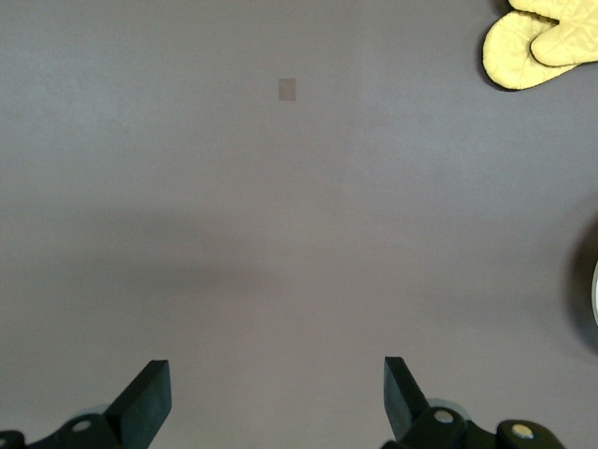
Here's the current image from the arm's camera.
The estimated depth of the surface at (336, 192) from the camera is 52.4 centimeters.
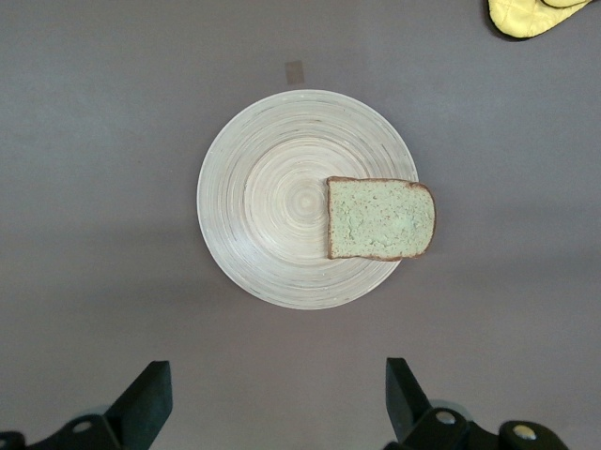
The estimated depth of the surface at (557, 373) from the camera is 58.6 centimeters.
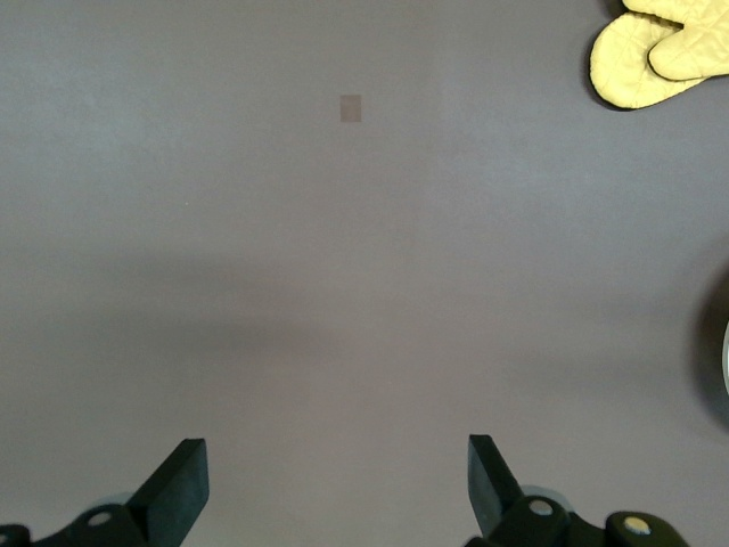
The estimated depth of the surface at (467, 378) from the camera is 55.5 centimeters.
